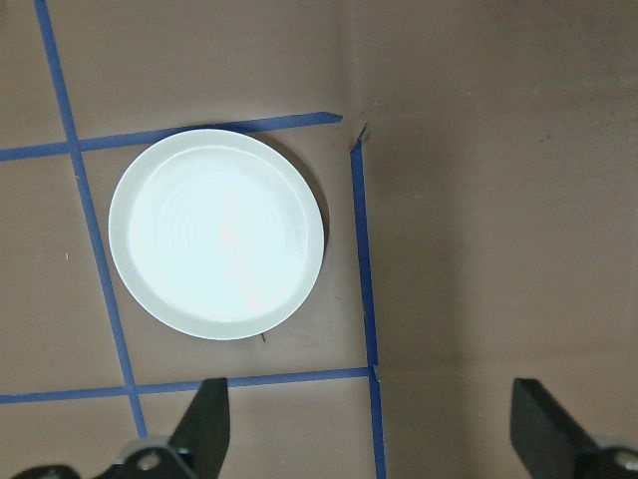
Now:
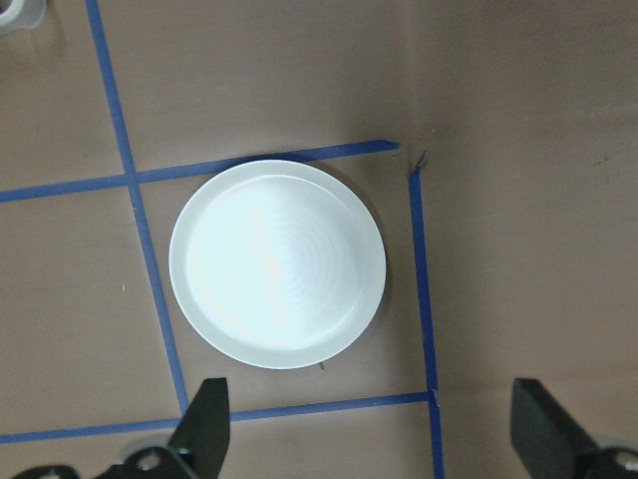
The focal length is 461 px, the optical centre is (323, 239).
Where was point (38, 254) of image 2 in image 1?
out of view
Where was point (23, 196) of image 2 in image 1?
out of view
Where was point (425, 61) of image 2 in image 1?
out of view
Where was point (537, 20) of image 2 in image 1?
out of view
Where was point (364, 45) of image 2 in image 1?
out of view
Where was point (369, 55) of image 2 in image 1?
out of view
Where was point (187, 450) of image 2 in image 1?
on the gripper
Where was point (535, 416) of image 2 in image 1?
on the gripper
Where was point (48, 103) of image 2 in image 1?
out of view
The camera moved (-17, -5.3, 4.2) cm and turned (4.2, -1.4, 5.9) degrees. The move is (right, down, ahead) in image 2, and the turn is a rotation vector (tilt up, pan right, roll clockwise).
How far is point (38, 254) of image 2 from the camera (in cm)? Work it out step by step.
Same point in image 1: out of view, so can't triangulate
Estimated depth ≈ 36.2 cm
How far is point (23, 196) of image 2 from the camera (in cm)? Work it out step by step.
Same point in image 1: out of view, so can't triangulate
Estimated depth ≈ 35.4 cm
